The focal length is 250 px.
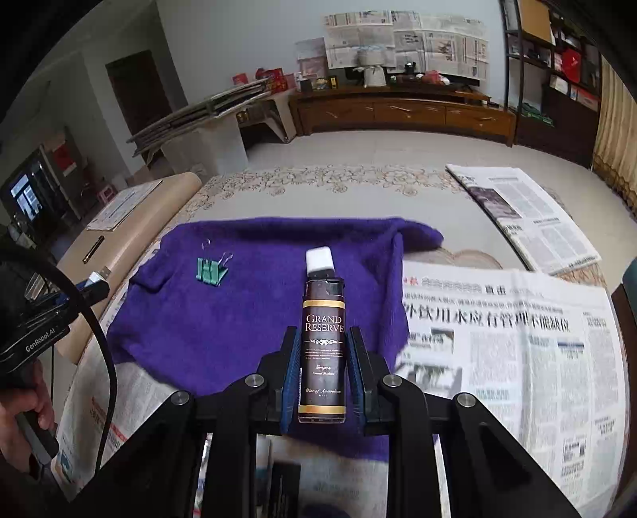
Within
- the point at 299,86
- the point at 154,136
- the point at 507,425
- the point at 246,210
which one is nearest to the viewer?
the point at 507,425

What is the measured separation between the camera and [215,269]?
0.28 m

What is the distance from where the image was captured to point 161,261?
303 mm

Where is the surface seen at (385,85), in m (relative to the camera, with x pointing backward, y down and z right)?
(-1.404, -1.399, 0.470)

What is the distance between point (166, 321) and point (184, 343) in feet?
0.17

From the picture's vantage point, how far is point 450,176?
36.6cm

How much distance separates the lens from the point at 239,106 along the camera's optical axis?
1.13 metres

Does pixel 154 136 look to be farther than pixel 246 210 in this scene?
Yes

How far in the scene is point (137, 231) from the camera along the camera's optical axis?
1.240 feet

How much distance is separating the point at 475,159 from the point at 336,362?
5.462 ft

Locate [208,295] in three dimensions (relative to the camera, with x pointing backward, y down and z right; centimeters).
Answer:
(-27.2, 2.8, -13.7)

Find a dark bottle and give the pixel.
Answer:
[323, 350]

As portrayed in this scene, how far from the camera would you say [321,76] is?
5.488 ft

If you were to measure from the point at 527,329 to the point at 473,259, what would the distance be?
10.4cm

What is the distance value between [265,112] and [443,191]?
193.7 cm

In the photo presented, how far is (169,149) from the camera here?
126.0cm

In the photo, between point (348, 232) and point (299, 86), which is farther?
point (299, 86)

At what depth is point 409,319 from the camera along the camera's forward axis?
21.5cm
